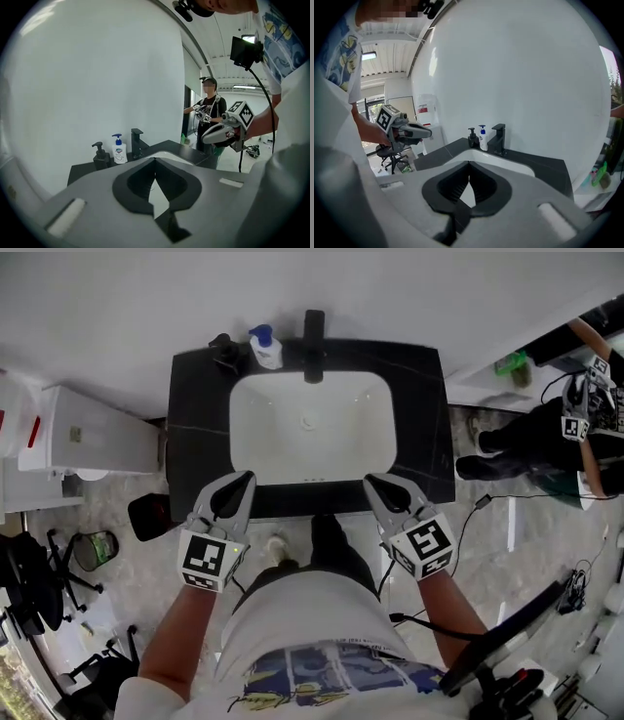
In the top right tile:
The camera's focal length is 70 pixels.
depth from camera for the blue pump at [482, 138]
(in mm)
That's 450 mm.
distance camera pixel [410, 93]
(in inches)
About 88.0 in from the camera.
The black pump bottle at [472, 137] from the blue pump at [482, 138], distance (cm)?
I get 10.4 cm.
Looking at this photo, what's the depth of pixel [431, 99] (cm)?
Somewhere near 88.5 cm.
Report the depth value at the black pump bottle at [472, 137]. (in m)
Depth: 0.534 m.
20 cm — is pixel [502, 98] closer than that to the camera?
no
